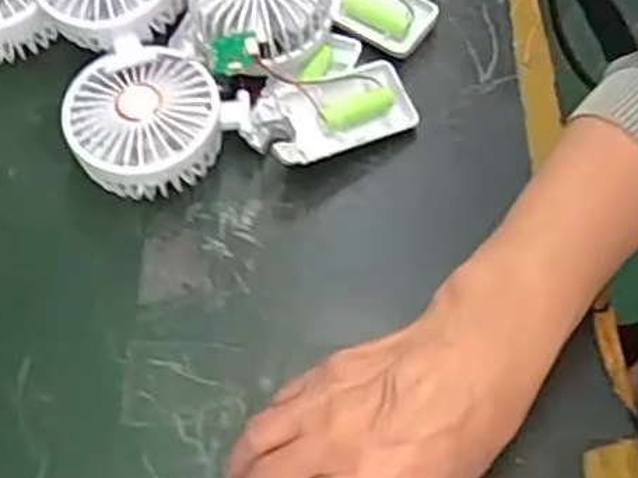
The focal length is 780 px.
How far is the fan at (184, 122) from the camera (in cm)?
46.2
